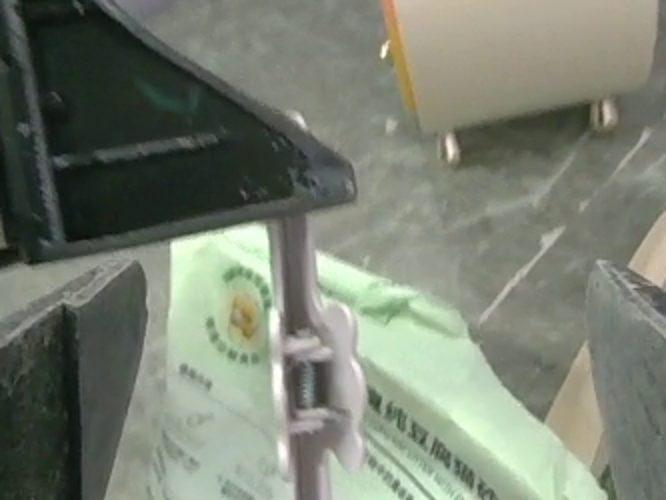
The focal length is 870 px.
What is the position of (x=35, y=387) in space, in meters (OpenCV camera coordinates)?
(-0.036, 0.016, 0.109)

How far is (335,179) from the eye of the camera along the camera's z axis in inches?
9.35

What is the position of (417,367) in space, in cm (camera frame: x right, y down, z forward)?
(3.7, 5.0, 37.8)

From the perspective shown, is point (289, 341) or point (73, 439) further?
point (289, 341)

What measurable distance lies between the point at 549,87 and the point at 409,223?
149 mm

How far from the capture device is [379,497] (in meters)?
0.381

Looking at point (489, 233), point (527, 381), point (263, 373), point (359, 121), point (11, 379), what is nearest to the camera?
point (11, 379)

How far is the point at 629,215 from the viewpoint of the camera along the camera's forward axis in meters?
0.614

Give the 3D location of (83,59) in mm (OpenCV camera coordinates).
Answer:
(-63, -49, 221)

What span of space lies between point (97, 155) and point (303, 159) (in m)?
0.053

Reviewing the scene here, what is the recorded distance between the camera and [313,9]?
841mm

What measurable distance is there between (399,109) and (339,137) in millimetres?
57

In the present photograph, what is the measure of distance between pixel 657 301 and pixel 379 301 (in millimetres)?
291

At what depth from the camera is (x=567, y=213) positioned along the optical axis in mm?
627

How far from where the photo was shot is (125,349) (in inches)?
5.64

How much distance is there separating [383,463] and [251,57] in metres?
0.522

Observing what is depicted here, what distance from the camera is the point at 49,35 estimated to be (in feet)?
0.716

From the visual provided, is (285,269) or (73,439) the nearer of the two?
(73,439)

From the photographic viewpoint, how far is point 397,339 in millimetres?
395

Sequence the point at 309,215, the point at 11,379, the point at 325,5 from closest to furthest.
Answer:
1. the point at 11,379
2. the point at 309,215
3. the point at 325,5

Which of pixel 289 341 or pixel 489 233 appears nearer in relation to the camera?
pixel 289 341

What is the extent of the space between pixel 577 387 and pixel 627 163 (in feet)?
0.819

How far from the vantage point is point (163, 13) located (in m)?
0.898
